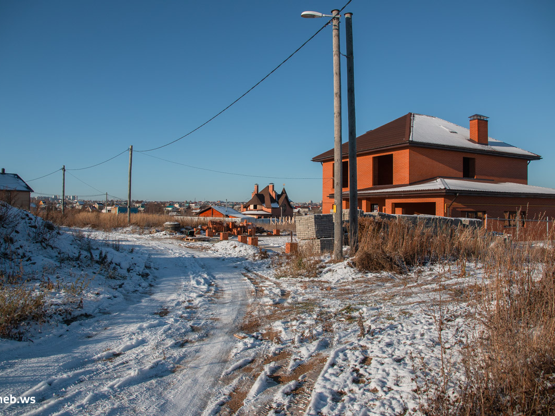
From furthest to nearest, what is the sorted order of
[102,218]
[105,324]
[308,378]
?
[102,218] → [105,324] → [308,378]

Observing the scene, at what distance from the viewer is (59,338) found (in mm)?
4654

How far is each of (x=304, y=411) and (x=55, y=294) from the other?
17.1 feet

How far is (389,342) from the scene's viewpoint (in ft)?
13.3

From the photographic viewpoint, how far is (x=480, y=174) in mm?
23180

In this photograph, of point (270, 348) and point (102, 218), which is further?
point (102, 218)

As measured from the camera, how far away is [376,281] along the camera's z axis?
7796mm

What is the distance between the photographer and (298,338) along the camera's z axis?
4.58 metres

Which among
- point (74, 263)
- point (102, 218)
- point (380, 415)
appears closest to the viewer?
point (380, 415)

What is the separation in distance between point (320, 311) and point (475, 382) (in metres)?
3.19

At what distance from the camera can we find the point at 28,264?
23.7 ft

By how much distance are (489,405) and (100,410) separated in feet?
10.3

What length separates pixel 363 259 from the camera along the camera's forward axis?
8.77 meters

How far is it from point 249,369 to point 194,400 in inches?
29.8

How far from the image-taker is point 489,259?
15.3 feet

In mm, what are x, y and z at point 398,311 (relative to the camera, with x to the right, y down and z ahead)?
(1875, 1604, 5217)

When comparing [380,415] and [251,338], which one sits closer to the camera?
[380,415]

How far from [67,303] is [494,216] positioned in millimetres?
22148

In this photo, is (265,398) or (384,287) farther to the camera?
(384,287)

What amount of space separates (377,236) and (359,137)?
18.2 metres

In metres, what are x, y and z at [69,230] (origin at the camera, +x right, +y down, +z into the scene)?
(-9.36, 1.00, 15.34)

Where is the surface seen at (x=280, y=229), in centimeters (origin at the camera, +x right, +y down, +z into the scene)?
(24, 191, 2983)

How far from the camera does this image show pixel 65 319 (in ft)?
17.3
